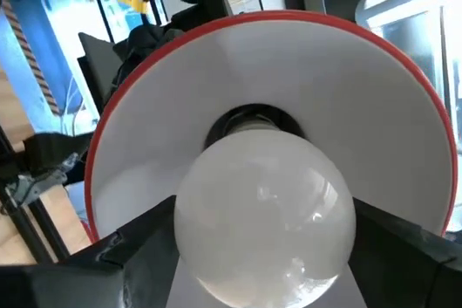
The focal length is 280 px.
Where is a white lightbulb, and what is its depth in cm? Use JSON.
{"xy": [264, 222], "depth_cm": 8.0}
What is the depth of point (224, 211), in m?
0.081
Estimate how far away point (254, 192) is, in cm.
8.1
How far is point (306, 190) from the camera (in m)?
0.080
